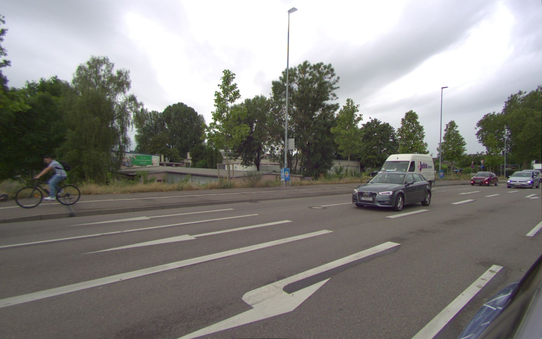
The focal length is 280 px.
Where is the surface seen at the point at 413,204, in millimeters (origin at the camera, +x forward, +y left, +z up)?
(11994, -6257, -1568)

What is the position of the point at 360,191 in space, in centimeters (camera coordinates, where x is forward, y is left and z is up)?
(1068, -355, -91)

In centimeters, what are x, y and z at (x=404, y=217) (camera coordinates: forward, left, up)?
(853, -419, -150)

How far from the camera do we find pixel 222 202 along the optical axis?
11.8 metres

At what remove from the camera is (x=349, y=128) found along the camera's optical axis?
1055 inches

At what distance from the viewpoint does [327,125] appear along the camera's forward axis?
41036mm

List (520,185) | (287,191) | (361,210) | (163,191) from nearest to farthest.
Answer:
(361,210) < (163,191) < (287,191) < (520,185)

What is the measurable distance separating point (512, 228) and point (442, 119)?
36170 mm

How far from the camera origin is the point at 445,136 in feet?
138

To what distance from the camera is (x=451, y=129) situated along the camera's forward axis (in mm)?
41726

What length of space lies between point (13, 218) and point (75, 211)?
4.69 ft

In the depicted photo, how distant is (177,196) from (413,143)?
3236cm

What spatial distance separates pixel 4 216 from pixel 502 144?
3104 inches

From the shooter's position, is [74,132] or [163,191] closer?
[163,191]

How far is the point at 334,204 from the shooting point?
38.9 ft

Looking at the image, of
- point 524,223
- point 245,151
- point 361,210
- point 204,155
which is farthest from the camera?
point 204,155

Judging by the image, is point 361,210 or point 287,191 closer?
point 361,210

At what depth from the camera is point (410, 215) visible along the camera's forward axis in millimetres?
9040

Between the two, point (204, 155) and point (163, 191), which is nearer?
point (163, 191)

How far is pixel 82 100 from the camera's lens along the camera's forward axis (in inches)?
1299

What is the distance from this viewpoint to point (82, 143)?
34.6m

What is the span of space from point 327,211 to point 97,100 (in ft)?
112

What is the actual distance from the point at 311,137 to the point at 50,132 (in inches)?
1272
